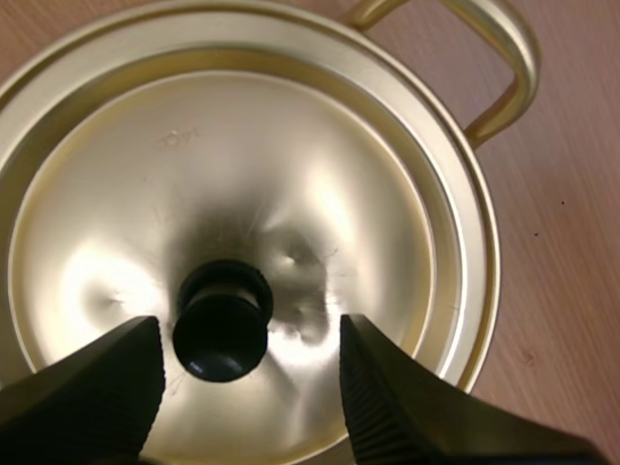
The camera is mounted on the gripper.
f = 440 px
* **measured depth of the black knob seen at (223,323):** 107 mm
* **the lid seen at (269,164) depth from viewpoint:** 132 mm
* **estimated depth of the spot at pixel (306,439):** 147 mm
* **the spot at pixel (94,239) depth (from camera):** 129 mm
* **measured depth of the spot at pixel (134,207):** 129 mm
